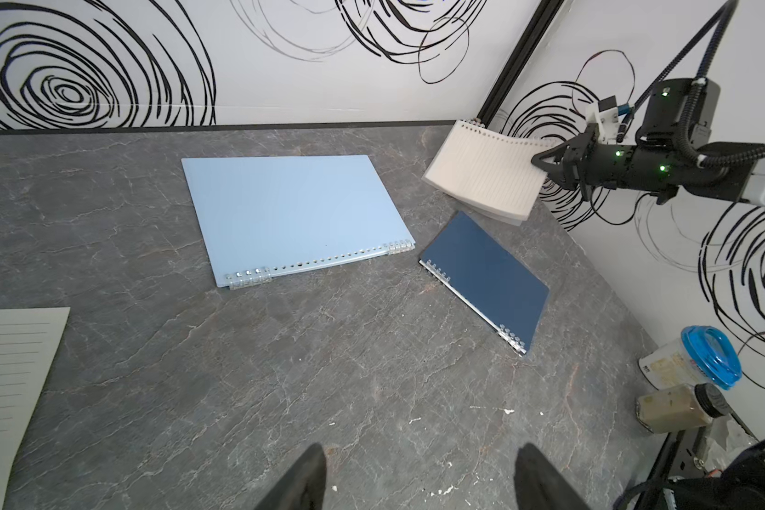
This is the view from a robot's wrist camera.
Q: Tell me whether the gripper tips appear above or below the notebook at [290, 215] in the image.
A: In the image, the gripper tips are below the notebook at [290, 215].
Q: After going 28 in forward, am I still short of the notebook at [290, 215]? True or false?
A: false
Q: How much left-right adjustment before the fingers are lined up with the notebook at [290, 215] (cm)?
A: Roughly 17.8 cm to the left for the notebook at [290, 215].
